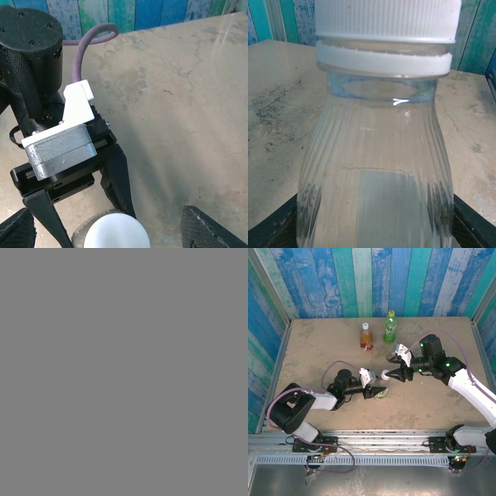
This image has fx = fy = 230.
| estimated depth of the white cap at pixel (116, 246) | 13.3 centimetres |
| the white cap at pixel (116, 246) lateral displacement from the fingertips | right by 0.6 centimetres |
| the white cap at pixel (116, 246) vertical displacement from TCP boresight, wrist camera | down by 4.2 centimetres |
